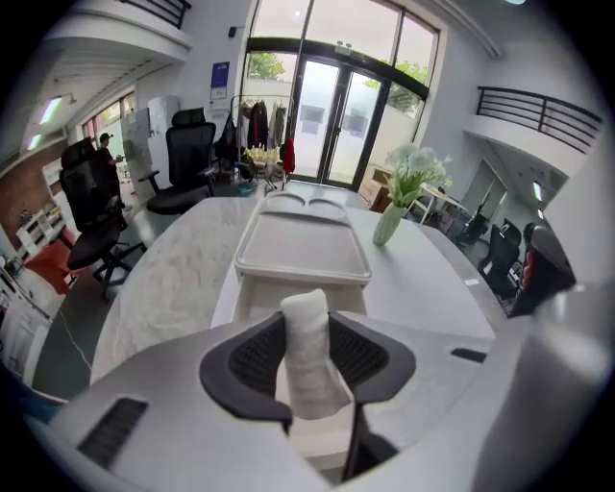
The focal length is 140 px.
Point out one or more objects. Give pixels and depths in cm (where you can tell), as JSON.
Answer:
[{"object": "box", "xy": [303, 251], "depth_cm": 22.1}, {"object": "white roll", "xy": [307, 360]}]

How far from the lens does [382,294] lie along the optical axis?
0.279 meters

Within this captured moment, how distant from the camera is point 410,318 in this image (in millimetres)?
239

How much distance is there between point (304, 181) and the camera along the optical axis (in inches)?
116.25

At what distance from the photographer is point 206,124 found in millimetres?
904

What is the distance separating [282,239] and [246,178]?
8.795 feet

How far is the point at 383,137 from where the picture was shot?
93.21 inches

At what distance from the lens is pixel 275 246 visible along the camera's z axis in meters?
0.218

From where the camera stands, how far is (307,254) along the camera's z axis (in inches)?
8.57

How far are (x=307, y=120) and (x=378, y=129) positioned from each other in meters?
1.391

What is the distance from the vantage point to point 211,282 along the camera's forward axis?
0.774 ft

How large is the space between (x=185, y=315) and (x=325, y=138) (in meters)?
3.126

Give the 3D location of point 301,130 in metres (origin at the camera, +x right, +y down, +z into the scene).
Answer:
(-0.111, -2.125, 2.312)

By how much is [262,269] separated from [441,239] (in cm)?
83.1

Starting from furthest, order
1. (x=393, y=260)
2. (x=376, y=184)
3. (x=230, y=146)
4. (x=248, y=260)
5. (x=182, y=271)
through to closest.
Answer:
(x=376, y=184), (x=230, y=146), (x=393, y=260), (x=182, y=271), (x=248, y=260)

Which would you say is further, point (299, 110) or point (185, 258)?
point (299, 110)

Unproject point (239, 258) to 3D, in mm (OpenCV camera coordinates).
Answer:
(-91, 21, 185)

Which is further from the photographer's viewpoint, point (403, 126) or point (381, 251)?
point (403, 126)
